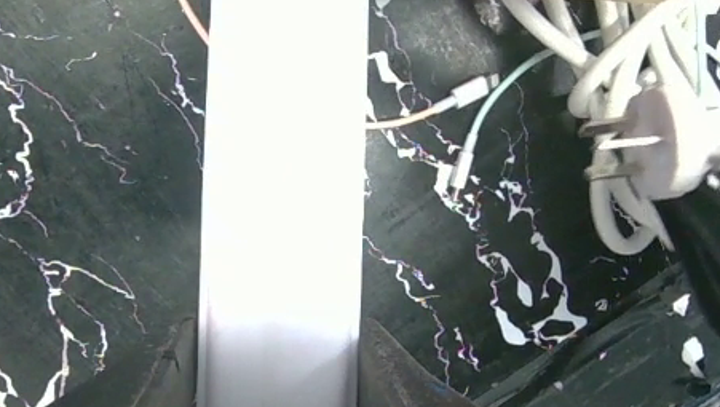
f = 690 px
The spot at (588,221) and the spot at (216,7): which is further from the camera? The spot at (588,221).
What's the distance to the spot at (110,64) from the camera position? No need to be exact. 26 centimeters.
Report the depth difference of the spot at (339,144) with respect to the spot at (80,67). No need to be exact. -13 centimeters.
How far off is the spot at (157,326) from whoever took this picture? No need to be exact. 29 centimeters.
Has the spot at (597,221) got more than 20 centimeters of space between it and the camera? Yep.
